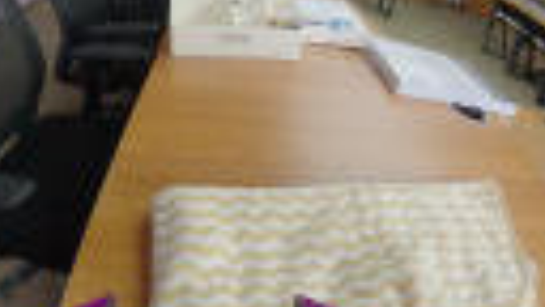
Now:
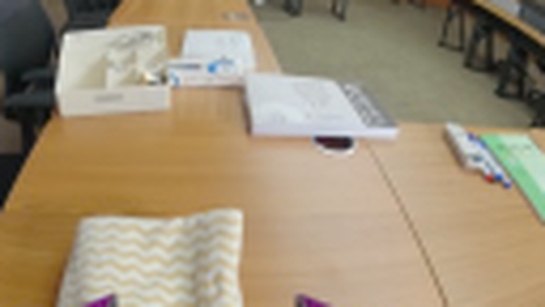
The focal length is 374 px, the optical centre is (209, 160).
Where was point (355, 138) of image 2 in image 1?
[485, 111]
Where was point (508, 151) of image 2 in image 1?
out of view
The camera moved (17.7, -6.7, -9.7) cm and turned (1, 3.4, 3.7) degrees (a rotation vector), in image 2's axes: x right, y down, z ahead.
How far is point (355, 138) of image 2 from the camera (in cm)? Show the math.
In image 1: (485, 111)
Lens distortion: too large to triangulate
Estimated depth ≈ 64.6 cm
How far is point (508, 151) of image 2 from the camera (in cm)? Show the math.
In image 1: out of view, so can't triangulate
Estimated depth ≈ 62.5 cm
